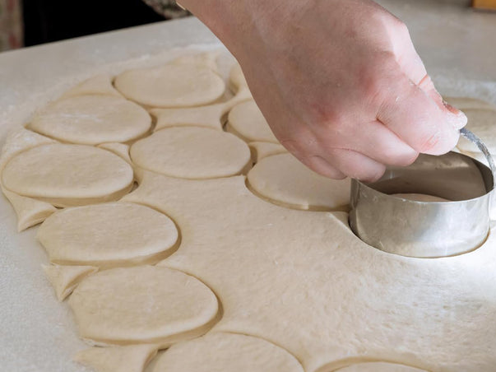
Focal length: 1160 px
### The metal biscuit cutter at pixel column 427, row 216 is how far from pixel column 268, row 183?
11.5 centimetres

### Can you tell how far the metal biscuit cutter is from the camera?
62.3 centimetres

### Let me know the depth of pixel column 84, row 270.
61.1 centimetres

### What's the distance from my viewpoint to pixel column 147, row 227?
64.5 centimetres

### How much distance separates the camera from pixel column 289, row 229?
65.7 centimetres

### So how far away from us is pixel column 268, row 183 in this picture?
69.7 centimetres

